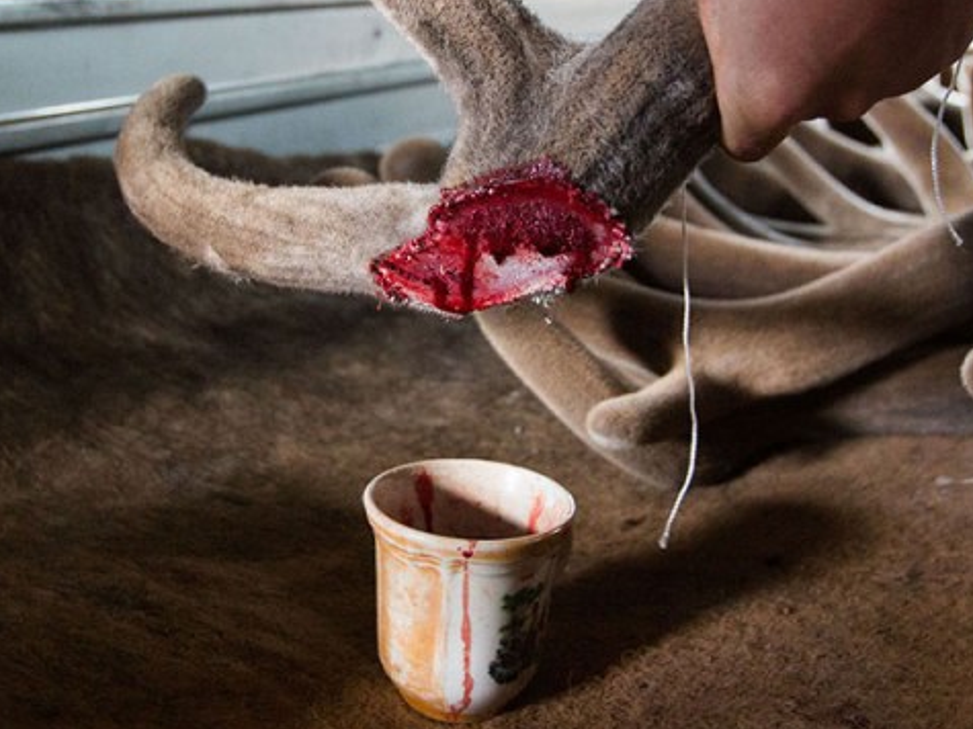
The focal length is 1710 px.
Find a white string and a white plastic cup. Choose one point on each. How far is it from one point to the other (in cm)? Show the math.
White string: pixel (689, 367), depth ≈ 66.1 cm
White plastic cup: pixel (463, 580), depth ≈ 53.4 cm
Gap in the image plane ≈ 10.9 cm
Depth gap = 66.1 − 53.4 = 12.7 cm
Total distance = √(gap in the image plane² + depth gap²) = √(10.9² + 12.7²) = 16.7 cm
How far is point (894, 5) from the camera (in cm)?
40.8
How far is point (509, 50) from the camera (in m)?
0.519
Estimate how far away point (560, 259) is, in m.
0.479
